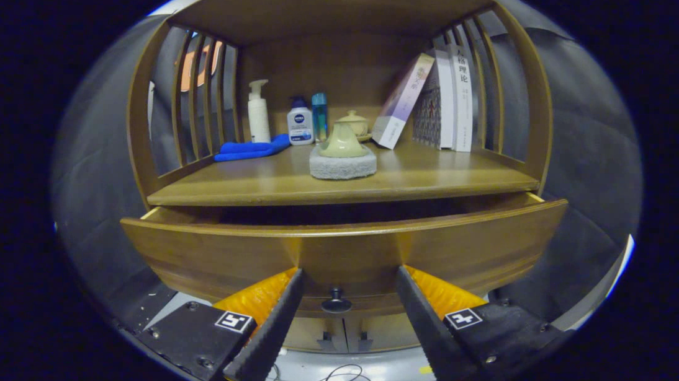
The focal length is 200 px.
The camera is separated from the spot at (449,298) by 0.08 metres.
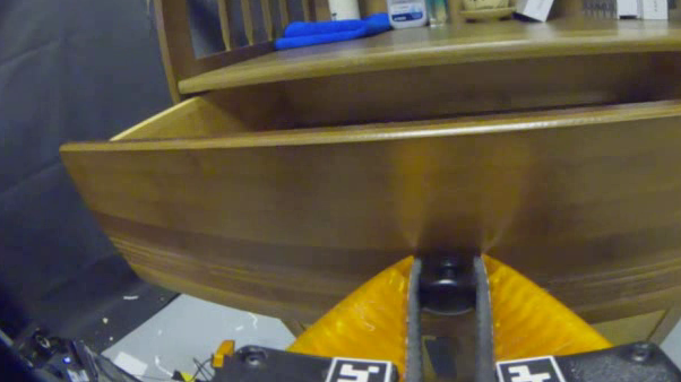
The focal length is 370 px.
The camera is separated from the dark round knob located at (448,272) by 0.13 metres.
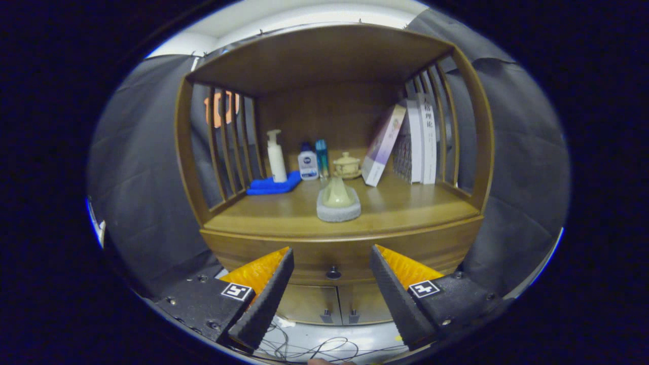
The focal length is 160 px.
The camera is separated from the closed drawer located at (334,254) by 0.22 metres.
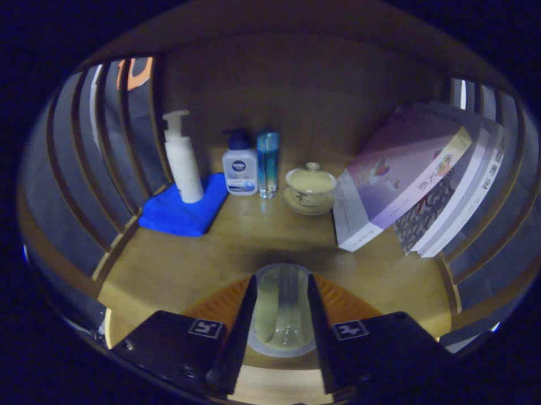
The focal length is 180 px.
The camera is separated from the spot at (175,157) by 0.25 metres.
